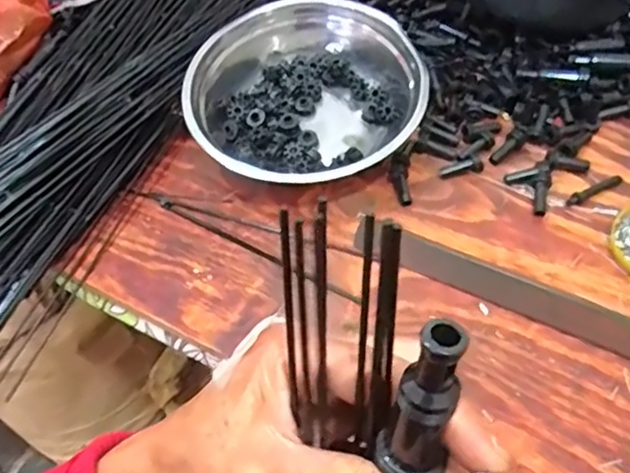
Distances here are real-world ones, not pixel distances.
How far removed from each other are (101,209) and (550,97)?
0.445 meters

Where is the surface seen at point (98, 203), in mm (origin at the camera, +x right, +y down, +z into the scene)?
(-201, -31, 571)

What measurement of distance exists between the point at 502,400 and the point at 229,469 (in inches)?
10.81

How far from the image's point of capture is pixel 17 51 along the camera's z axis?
27.14 inches

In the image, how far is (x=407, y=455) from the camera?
202 mm

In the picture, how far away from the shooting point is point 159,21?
702 mm

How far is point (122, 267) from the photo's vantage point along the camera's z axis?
21.19 inches

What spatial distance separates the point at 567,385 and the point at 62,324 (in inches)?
30.06

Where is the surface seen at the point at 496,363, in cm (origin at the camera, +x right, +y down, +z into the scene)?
(13.3, 9.3, 44.8)

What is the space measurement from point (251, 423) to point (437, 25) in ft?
1.889

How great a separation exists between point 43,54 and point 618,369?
2.172 feet

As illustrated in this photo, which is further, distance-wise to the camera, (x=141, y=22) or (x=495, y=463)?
(x=141, y=22)

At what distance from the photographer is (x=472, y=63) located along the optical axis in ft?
2.111

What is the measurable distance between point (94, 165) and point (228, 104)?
0.142 metres

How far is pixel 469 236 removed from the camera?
0.516 m

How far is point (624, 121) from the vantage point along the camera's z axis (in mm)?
591

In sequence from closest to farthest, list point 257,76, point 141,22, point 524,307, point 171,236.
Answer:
point 524,307
point 171,236
point 257,76
point 141,22

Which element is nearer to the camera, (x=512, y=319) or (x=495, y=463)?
(x=495, y=463)

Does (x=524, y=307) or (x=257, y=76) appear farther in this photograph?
(x=257, y=76)

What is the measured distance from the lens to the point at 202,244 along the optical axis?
548 millimetres

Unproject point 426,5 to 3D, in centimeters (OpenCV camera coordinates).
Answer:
(12.7, -26.4, 69.4)

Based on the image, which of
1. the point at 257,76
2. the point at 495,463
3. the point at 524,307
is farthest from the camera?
the point at 257,76

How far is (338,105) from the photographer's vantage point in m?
0.626
